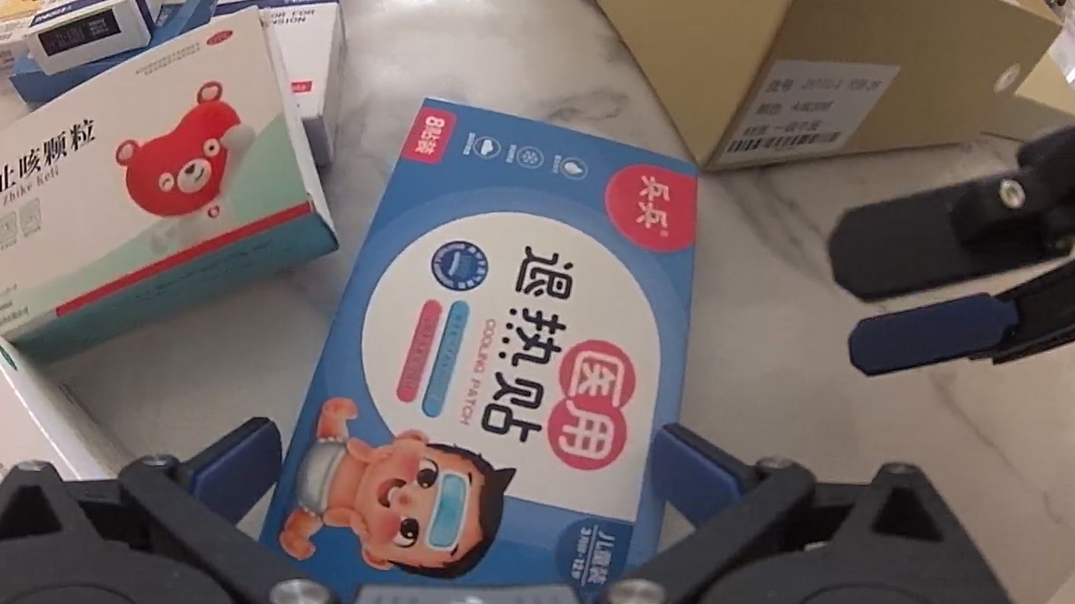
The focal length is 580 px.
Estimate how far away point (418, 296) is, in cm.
16.7
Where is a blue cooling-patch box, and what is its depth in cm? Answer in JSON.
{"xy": [511, 311], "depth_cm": 16.6}
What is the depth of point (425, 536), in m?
0.14
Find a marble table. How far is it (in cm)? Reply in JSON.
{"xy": [735, 357], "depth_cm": 18.9}
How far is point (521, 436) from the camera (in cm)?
15.1
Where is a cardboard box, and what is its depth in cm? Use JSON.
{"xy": [812, 10], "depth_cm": 14.2}
